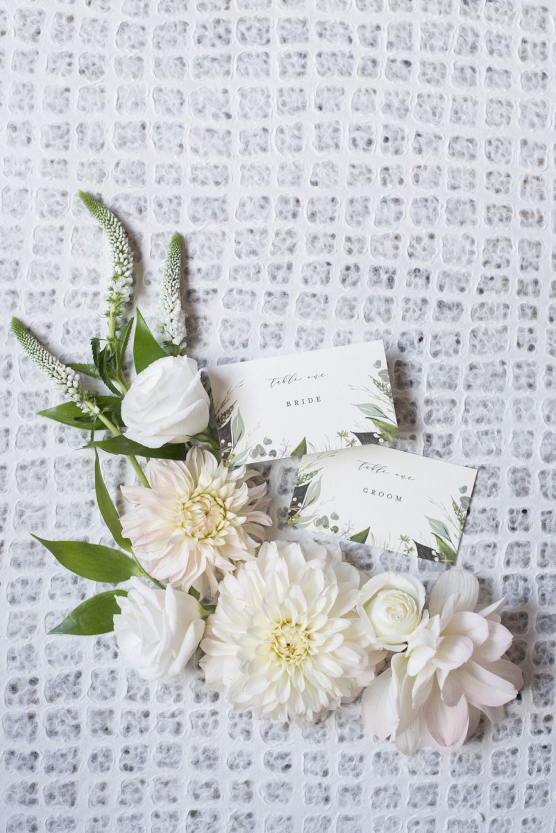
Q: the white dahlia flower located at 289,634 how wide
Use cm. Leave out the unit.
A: 8.7
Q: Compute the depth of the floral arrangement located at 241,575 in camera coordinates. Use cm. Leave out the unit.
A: 47.2
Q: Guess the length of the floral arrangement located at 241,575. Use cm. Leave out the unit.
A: 30.2
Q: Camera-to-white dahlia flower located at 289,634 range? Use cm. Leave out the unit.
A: 46.0
